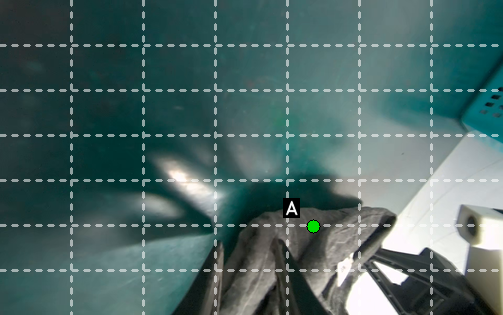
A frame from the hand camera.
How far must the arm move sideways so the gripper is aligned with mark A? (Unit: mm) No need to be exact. Right: 46 millimeters
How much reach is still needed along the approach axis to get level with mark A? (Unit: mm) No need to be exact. Approximately 26 millimeters
